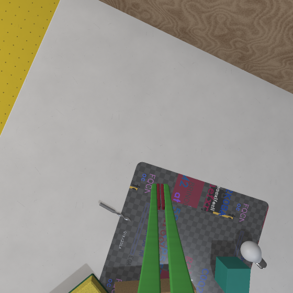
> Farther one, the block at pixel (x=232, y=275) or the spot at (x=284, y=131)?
The farther one is the spot at (x=284, y=131).
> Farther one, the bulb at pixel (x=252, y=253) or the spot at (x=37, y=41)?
The farther one is the spot at (x=37, y=41).
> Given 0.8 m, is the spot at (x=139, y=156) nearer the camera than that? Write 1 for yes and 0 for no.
1
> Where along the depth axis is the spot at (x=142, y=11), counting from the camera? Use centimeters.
Depth: 38.6 cm.
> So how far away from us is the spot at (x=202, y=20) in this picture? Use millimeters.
Its depth is about 351 mm.
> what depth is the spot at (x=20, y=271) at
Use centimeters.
Approximately 37.6 cm.
